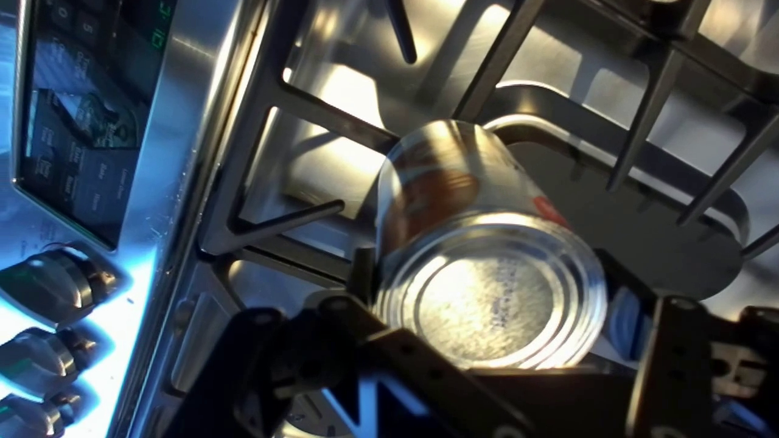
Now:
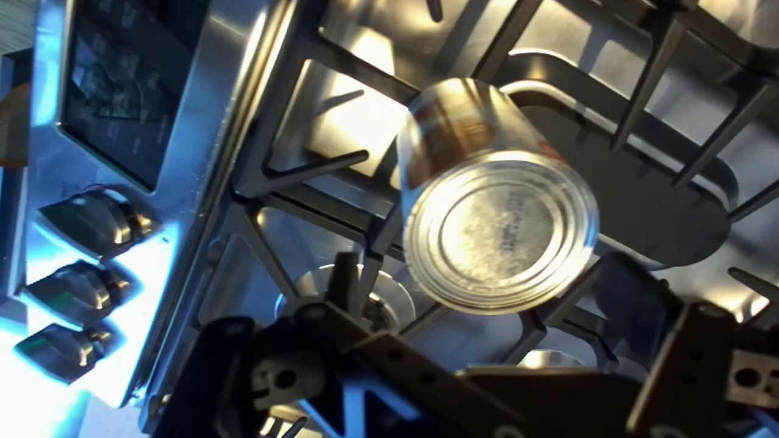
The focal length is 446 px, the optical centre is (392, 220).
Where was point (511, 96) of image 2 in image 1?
[499, 133]
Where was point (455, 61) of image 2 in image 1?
[439, 95]
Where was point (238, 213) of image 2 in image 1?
[205, 271]
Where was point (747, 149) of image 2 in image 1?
[755, 172]
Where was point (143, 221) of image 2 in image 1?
[107, 279]
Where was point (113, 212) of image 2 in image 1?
[72, 274]
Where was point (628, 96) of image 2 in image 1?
[626, 126]
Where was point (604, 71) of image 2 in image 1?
[598, 100]
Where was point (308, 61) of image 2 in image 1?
[273, 108]
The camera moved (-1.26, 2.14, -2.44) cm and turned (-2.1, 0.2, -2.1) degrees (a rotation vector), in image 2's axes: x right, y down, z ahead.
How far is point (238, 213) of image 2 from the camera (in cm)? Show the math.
Match in image 1: (205, 271)
Lens distortion: small
With the camera's turn undone = (205, 271) rotated by (2.1, -0.2, 2.1) degrees = (202, 248)
Shift in x = 202 - 238 = -36 px
Pixels from centre = 202 - 392 = -190 px
Depth = (focal length · move right - pixels from centre · move ahead) / shift = (446 · (-1.26) - (-190) · (-2.44)) / (-36) = (-561.96 - 463.6) / (-36) = -1025.56 / (-36) = 28.5 cm
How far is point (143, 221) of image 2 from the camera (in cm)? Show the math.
Match in image 1: (107, 279)
Lens distortion: small
With the camera's turn undone = (107, 279) rotated by (2.1, -0.2, 2.1) degrees = (104, 252)
Shift in x = 104 - 143 = -39 px
Pixels from centre = 104 - 392 = -288 px
Depth = (focal length · move right - pixels from centre · move ahead) / shift = (446 · (-1.26) - (-288) · (-2.44)) / (-39) = (-561.96 - 702.72) / (-39) = -1264.68 / (-39) = 32.4 cm
